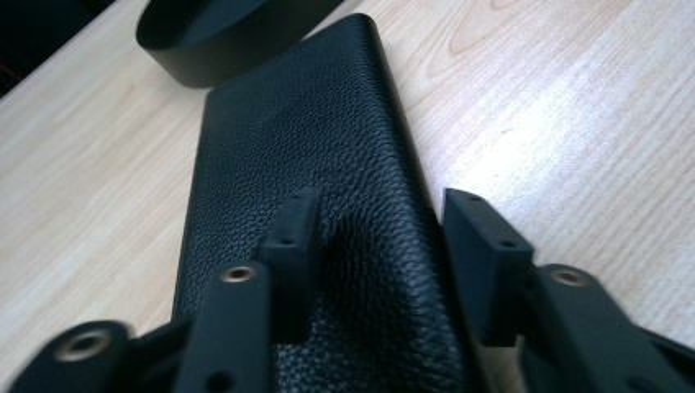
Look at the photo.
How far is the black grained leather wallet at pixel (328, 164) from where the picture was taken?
Close to 116 millimeters.
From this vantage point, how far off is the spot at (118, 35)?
Roughly 361 millimeters.
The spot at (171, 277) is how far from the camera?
That's 157 millimeters.
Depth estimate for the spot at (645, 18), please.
About 125 millimeters.
